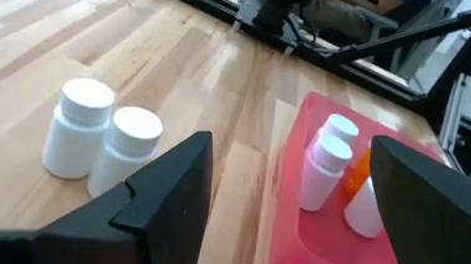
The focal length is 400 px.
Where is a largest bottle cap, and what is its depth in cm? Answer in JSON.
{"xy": [87, 95], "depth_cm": 28.7}
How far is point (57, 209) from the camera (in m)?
0.282
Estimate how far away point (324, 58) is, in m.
0.772
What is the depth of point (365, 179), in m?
0.440
